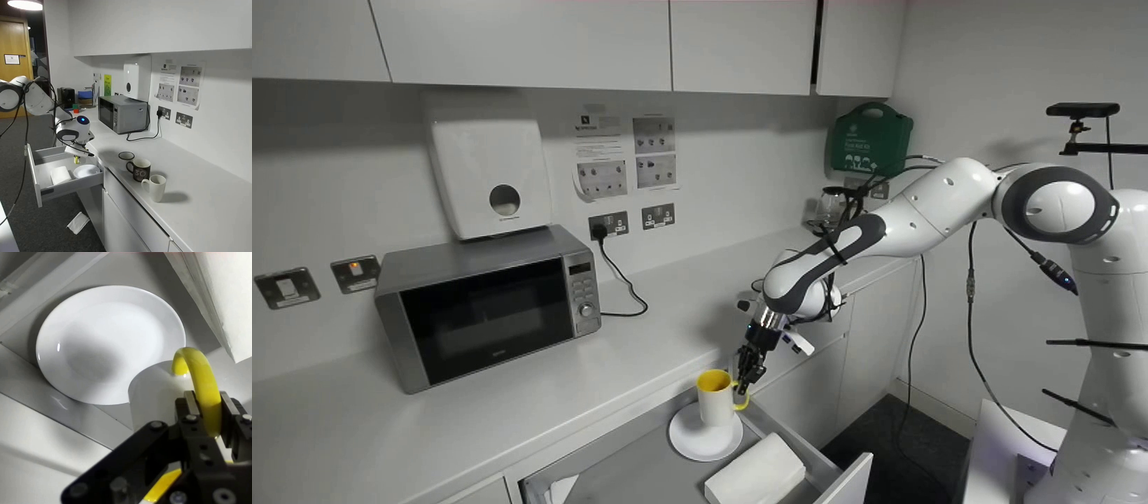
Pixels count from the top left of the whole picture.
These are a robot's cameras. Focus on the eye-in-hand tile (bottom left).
Give the 3D distance separating the white plate at (112, 336) and the yellow handle at (204, 381). Give it in cm. Just the number.
18.7

Camera-to-point at (142, 328) range, in cm? Just the number.
31.0

Estimate the true distance between the point at (230, 328) and the point at (74, 305). Give it in cm. Just the number.
17.8

Estimate, in the real 3D scene, the distance from the point at (1, 267) to the point at (58, 471). Give it in cm. Just the number.
24.3

Between the point at (231, 390) and the point at (142, 328), what's the distance, in cm? Just the number.
23.9

